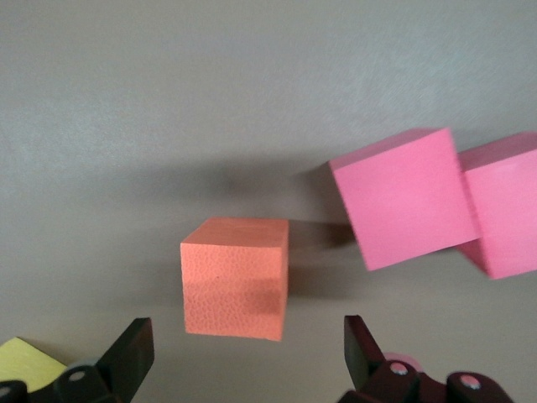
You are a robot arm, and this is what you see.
1. What planar move lines the claw up with the orange block @ <233, 258>, no forward motion?
Left: 0.4 inches / up: 1.1 inches
2. I need to line up with the pink block @ <401, 188>. How far sideways?
Right: 3.0 inches
3. vertical distance from gripper axis to the pink block @ <401, 188> (tool frame)?
Up: 2.6 inches
